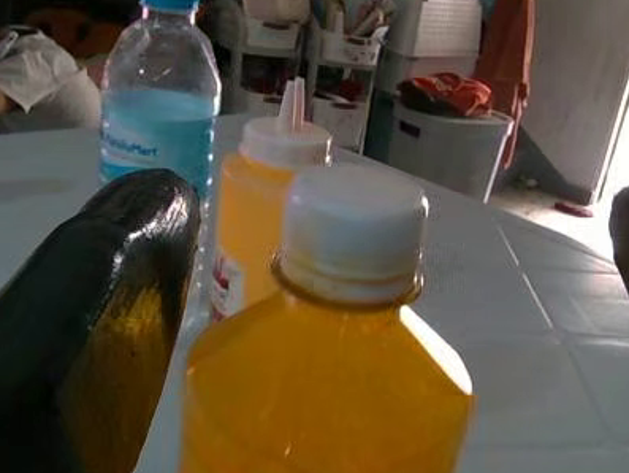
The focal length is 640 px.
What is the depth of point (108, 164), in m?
0.351
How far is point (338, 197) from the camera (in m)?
0.123
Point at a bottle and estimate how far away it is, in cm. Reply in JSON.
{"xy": [327, 397], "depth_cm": 11.9}
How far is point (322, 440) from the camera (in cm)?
11.6
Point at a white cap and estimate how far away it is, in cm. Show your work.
Location: (355, 218)
Endpoints: (285, 226), (422, 242)
Apparent span = √((422 − 285)² + (242 − 226)²) = 138 px
Actual span ≈ 2.7 cm
Distance from the camera = focal length × actual span / apparent span = 640 × 2.7 / 138 = 12.5 cm
